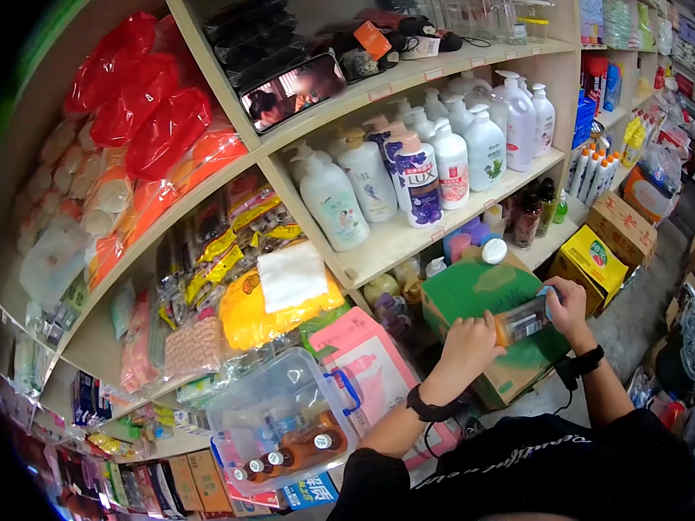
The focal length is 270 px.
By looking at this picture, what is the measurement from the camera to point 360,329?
1.870 feet

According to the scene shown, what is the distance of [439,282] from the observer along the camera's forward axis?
53.7 centimetres

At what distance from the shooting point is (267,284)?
579 mm

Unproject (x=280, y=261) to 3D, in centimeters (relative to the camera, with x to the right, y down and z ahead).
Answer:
(-14.9, 0.4, 58.0)

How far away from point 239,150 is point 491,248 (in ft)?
1.65

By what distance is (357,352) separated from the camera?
566mm

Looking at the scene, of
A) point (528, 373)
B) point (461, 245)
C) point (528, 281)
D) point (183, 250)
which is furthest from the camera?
point (461, 245)

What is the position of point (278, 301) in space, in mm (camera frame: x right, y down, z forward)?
(-147, 86, 554)

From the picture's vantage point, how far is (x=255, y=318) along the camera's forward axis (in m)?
0.56

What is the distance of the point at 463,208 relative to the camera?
0.61 m

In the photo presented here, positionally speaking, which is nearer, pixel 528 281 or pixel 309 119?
pixel 309 119

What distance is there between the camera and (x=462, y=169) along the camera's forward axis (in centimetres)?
53.4

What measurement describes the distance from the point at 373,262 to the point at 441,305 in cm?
18.8

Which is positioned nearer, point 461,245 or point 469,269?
point 469,269

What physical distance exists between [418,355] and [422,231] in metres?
0.38

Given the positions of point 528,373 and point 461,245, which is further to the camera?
point 461,245

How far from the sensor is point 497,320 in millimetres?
396

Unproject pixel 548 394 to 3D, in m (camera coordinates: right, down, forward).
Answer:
(1.110, 0.790, 1.056)

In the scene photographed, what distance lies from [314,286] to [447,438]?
40.8cm

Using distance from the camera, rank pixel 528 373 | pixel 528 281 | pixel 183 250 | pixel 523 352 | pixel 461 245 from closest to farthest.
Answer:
pixel 528 373, pixel 523 352, pixel 528 281, pixel 183 250, pixel 461 245

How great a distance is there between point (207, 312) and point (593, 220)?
1.42 metres

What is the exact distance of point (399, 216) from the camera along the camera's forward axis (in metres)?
0.66

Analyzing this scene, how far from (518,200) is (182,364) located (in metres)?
1.20
